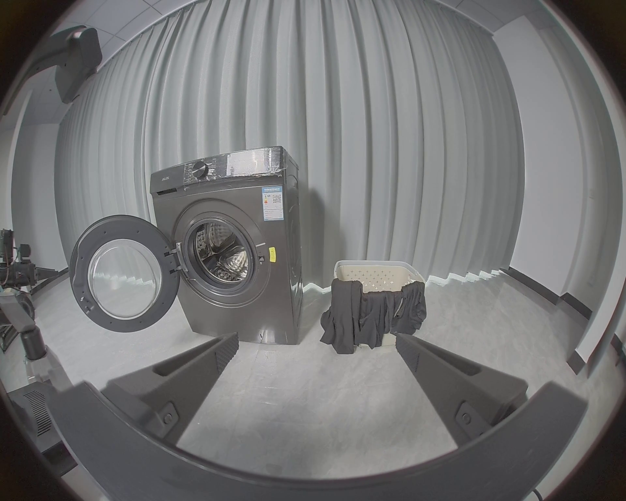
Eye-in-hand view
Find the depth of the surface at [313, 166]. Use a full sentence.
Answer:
The distance between the lens and the surface at [313, 166] is 101.6 cm.
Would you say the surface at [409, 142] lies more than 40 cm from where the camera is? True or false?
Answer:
true
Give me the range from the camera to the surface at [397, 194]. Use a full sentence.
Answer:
As far as I can tell, the surface at [397, 194] is 108.1 cm from the camera.
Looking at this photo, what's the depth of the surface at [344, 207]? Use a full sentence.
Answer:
Relative to the camera, the surface at [344, 207] sits at a depth of 112.0 cm.
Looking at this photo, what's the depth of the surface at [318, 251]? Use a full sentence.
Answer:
The surface at [318, 251] sits 116.7 cm from the camera.
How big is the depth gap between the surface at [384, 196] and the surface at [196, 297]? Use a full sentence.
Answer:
Depth-wise, the surface at [384, 196] exceeds the surface at [196, 297] by 35.7 cm.
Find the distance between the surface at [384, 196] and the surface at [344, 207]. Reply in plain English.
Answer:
Straight-line distance, the surface at [384, 196] to the surface at [344, 207]: 27.7 cm.
